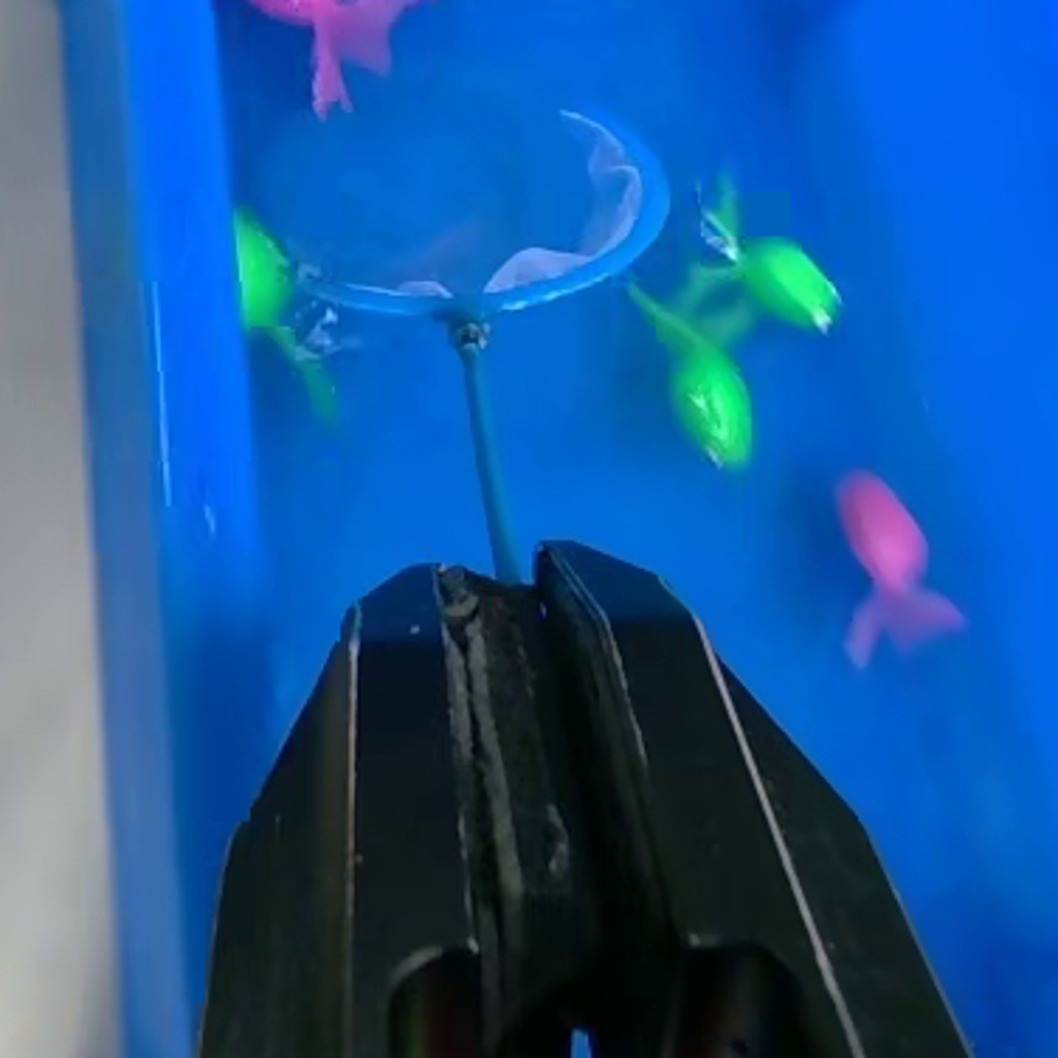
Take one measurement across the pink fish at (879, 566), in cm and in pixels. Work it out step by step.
True size ≈ 3.6 cm
Endpoints: (847, 480), (910, 646)
Size in pixels = √((910 − 847)² + (646 − 480)²) = 178 px
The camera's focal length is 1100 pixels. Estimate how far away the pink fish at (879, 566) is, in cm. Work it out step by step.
Distance = focal length × true size / size in pixels = 1100 × 3.6 / 178 = 22.2 cm
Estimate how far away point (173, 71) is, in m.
0.127
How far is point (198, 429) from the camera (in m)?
0.115
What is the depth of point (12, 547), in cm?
16.4
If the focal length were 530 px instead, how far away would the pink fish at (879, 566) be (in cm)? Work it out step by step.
Distance = focal length × true size / size in pixels = 530 × 3.6 / 178 = 10.7 cm
